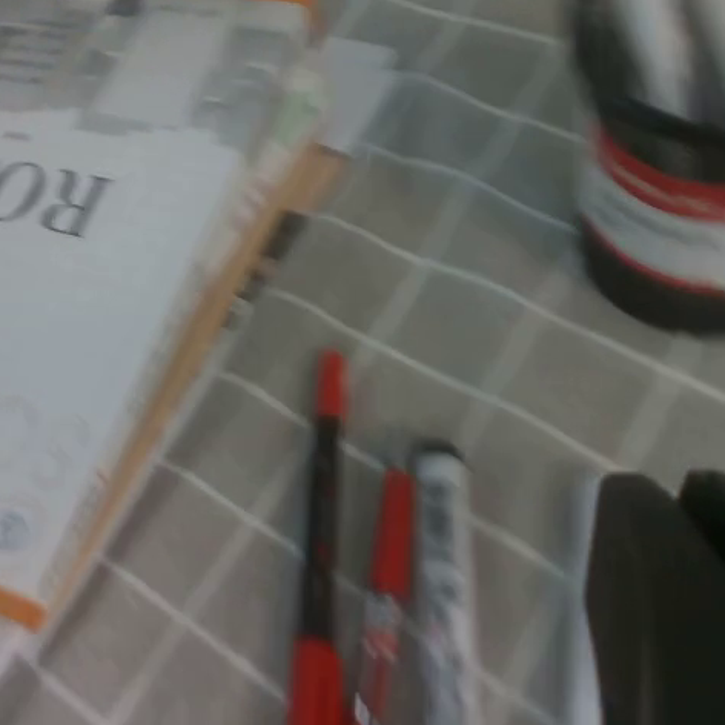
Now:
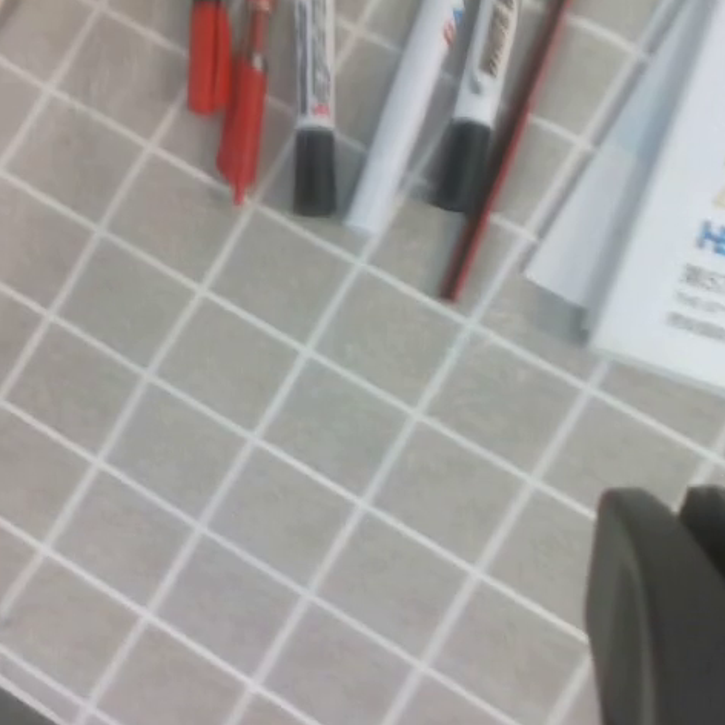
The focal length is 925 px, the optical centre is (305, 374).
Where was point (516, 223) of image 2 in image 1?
out of view
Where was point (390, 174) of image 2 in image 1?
out of view
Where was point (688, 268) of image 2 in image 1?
out of view
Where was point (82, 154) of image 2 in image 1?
out of view
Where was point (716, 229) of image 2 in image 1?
out of view
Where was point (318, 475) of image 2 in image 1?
out of view
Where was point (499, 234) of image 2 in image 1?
out of view
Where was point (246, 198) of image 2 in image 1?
out of view
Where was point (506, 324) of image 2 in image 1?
out of view
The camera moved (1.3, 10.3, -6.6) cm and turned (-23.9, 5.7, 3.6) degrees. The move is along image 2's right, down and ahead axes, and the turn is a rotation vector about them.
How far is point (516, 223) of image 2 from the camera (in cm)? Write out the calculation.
Match in image 1: out of view, so can't triangulate
Estimated depth ≈ 34.7 cm
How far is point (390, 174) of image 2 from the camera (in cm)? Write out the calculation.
Match in image 1: out of view, so can't triangulate
Estimated depth ≈ 34.6 cm
